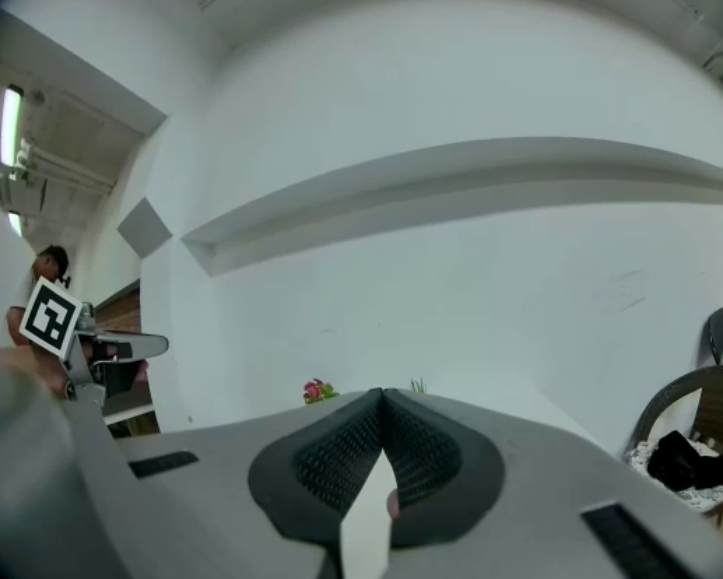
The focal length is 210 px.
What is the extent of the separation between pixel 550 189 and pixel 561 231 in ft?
0.501

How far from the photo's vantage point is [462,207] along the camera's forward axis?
59.7cm

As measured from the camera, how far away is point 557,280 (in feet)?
1.629

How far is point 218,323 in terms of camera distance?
33.98 inches

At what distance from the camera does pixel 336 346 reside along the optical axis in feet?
2.267

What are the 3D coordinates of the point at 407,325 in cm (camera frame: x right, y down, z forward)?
(13.9, 10.9, 62.7)

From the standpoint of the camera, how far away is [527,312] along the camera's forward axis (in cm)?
52.2

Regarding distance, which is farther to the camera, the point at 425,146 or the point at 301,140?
the point at 301,140

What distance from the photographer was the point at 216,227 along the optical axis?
0.758 meters

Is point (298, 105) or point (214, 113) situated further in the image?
point (214, 113)

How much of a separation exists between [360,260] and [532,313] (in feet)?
1.859

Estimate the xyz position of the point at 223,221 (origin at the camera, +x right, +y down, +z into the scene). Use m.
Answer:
(-0.541, -0.257, 0.730)

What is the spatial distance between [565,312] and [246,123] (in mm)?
1383

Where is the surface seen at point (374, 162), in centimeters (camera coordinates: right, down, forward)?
(3.0, -35.3, 53.4)

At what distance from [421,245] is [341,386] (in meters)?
0.530

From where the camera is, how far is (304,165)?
1.921 ft

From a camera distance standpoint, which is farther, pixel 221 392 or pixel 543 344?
pixel 221 392

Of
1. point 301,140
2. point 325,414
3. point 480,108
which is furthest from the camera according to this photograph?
point 301,140

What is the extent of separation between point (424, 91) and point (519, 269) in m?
0.632

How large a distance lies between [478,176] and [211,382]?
4.401 ft

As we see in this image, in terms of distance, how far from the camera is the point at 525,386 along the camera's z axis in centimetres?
50.9

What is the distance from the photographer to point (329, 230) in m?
0.724

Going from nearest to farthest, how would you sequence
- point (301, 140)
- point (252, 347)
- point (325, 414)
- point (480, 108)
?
point (325, 414) < point (480, 108) < point (301, 140) < point (252, 347)
